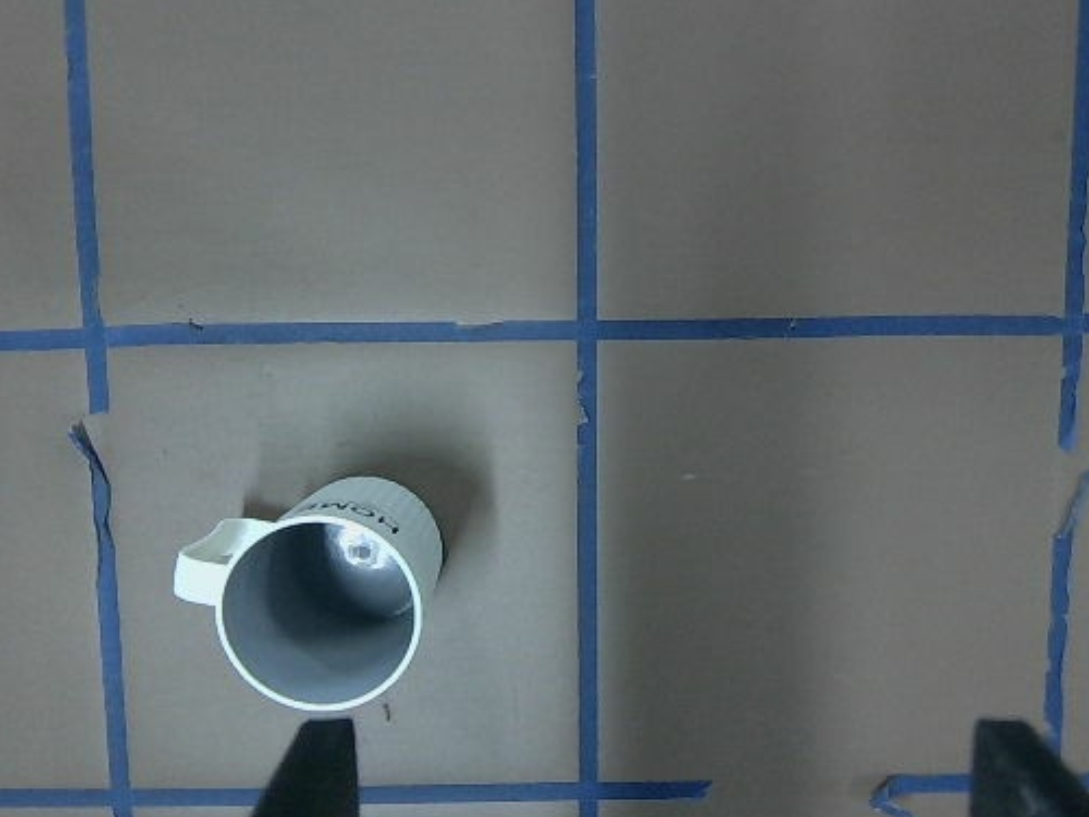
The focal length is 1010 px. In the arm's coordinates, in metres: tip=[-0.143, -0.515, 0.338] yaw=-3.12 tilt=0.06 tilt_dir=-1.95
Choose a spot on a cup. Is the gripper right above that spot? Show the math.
Cup: at (325, 608)
Going straight down, the gripper lands at: (594, 456)
Offset right in the image: about -0.136 m
Offset up in the image: about -0.073 m
Image right, in the arm's axes = (cos(yaw), sin(yaw)) = (cos(-3.12), sin(-3.12)) = (-1.000, -0.022)
Image up, in the arm's axes = (-sin(yaw), cos(yaw)) = (0.022, -1.000)
Move = offset right * image right + offset up * image up = -0.136 * (-1.000, -0.022) + (-0.073) * (0.022, -1.000) = (0.134, 0.076) m
Goal = tip + move = (-0.143, -0.515) + (0.134, 0.076) = (-0.009, -0.439) m
Length of the move = sqrt(0.134^2 + 0.076^2) = 0.154 m
Lined up (within 0.02 m)? 0.154 >= 0.02, so no
